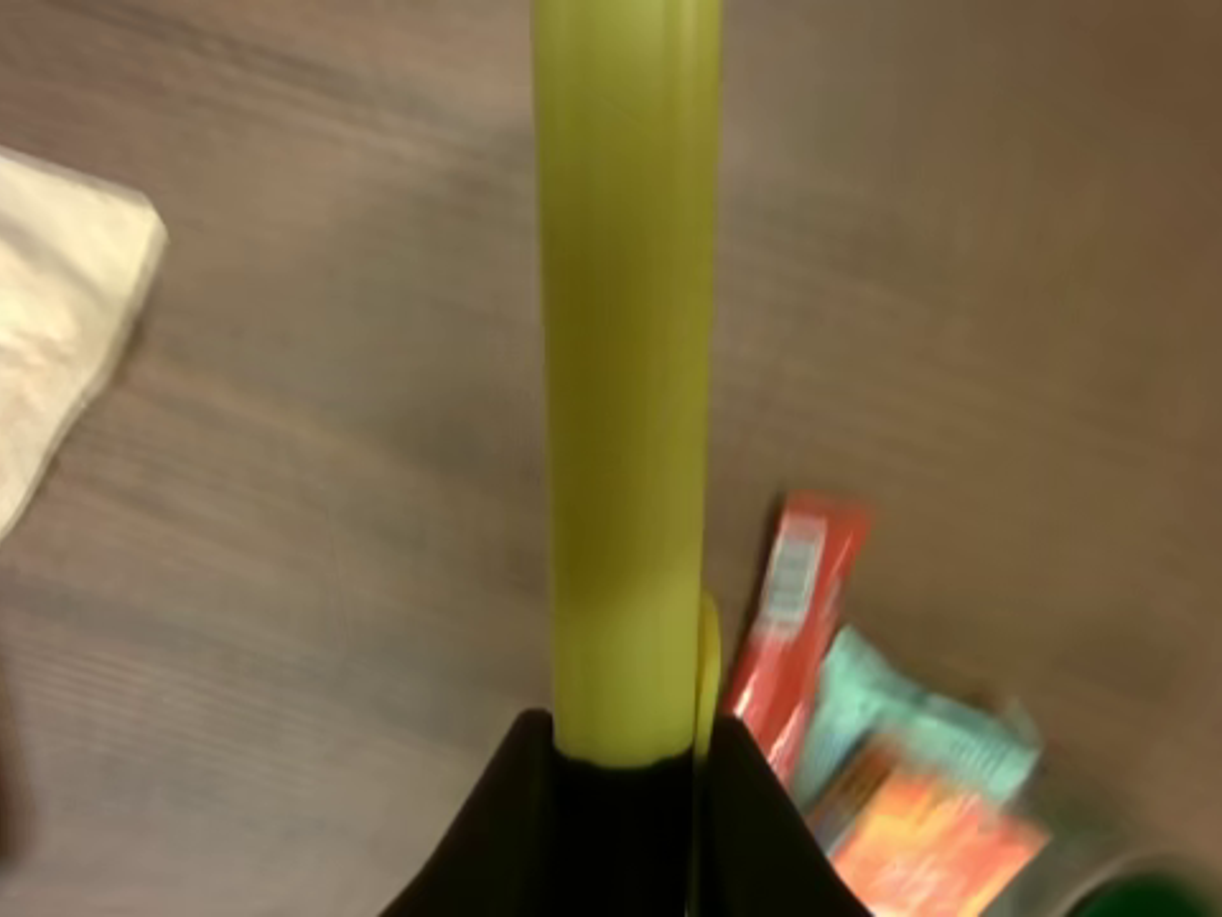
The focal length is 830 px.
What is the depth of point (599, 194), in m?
0.058
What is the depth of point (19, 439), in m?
0.220
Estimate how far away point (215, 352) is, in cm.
22.8
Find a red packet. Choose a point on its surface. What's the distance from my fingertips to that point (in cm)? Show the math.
Where the fingertips would meet: pixel (642, 758), depth: about 9.5 cm
Red packet: pixel (818, 526), depth: about 26.5 cm
Forward = object depth - fingertip depth = 26.5 - 9.5 = 17.0 cm
Right of the fingertips: about 5.6 cm
Down from the fingertips: about -1.2 cm
Total distance = sqrt(forward^2 + right^2 + down^2) = sqrt(17.0^2 + 5.6^2 + (-1.2)^2) = 17.9 cm
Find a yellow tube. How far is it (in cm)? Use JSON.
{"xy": [627, 52], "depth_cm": 5.5}
